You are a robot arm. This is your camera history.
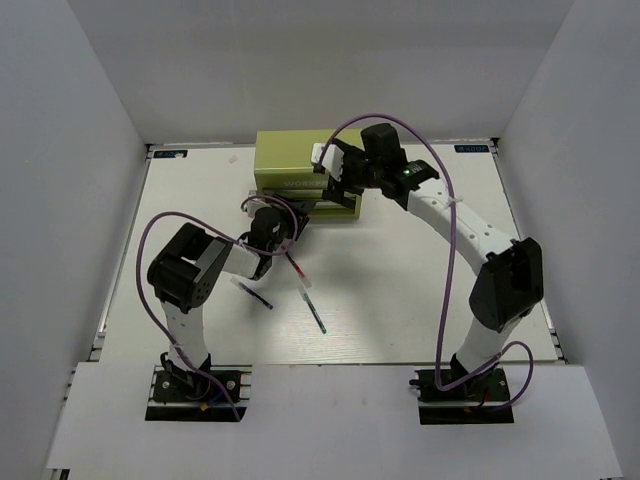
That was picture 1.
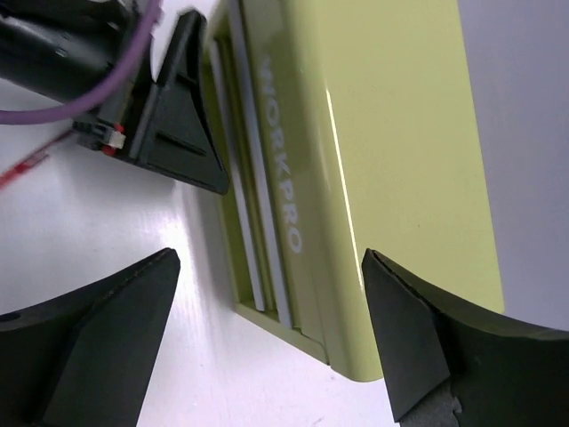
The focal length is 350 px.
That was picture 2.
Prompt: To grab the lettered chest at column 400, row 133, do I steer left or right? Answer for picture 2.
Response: Right

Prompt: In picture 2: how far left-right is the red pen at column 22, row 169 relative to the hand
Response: Left 21.6 cm

